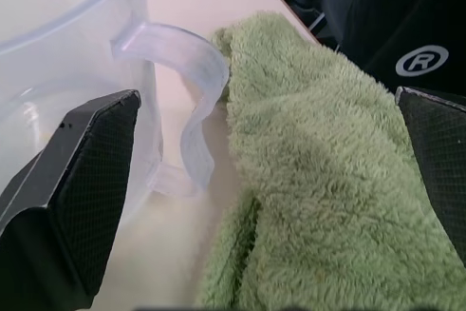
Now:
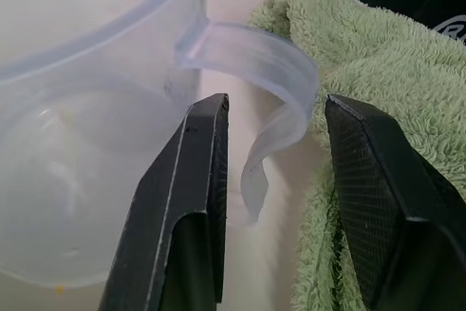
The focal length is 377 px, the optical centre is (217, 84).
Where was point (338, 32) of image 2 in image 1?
[273, 67]
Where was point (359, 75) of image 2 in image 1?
[279, 110]
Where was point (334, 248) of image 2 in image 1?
[238, 266]
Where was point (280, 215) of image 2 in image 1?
[202, 230]
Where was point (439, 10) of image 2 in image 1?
[412, 40]
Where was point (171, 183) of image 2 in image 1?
on the gripper
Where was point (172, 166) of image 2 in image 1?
on the gripper
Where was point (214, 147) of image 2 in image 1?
on the gripper
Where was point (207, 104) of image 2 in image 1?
on the gripper
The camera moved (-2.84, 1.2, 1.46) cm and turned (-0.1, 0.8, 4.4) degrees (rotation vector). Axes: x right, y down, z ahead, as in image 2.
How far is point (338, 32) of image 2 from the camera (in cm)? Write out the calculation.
Match in image 1: (273, 67)
Lens distortion: small
With the camera's turn undone = (273, 67) rotated by (0.1, -0.8, -4.4) degrees = (266, 62)
Shift in x = 266 - 338 = -72 px
Pixels from centre = 266 - 217 = 49 px
Depth = (focal length * move right - pixels from centre * move ahead) / shift = (377 * (-2.84) - 49 * 1.46) / (-72) = (-1070.68 - 71.54) / (-72) = -1142.22 / (-72) = 15.9 cm
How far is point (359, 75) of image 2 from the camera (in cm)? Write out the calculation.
Match in image 1: (279, 110)
Lens distortion: small
With the camera's turn undone = (279, 110) rotated by (0.1, -0.8, -4.4) degrees = (275, 105)
Shift in x = 275 - 359 = -84 px
Pixels from centre = 275 - 217 = 58 px
Depth = (focal length * move right - pixels from centre * move ahead) / shift = (377 * (-2.84) - 58 * 1.46) / (-84) = (-1070.68 - 84.68) / (-84) = -1155.36 / (-84) = 13.8 cm
